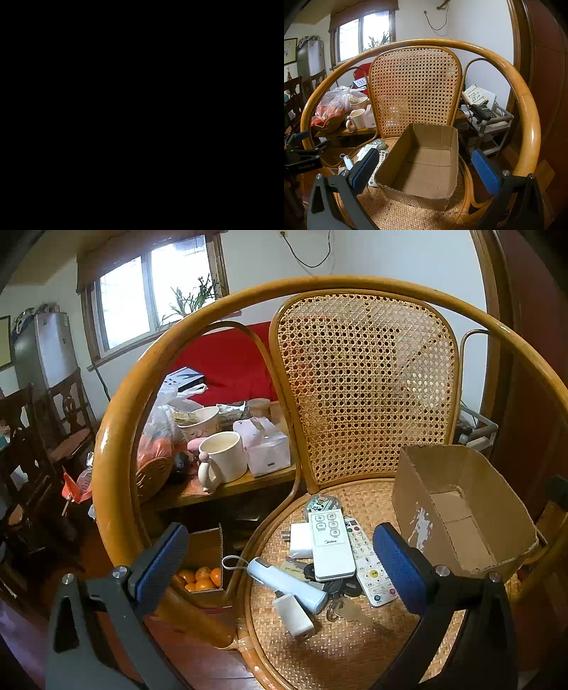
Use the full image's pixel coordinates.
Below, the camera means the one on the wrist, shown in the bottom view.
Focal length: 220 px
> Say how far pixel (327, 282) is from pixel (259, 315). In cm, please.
I'd say 172.7 cm.
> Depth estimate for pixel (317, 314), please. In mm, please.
Estimated at 325 mm.
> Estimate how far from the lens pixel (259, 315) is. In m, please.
That's 1.679 m.
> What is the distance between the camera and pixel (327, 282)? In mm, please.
Close to 302 mm.
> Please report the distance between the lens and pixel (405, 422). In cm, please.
Looks like 37.7 cm.
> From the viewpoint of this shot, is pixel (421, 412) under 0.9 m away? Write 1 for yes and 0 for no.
1
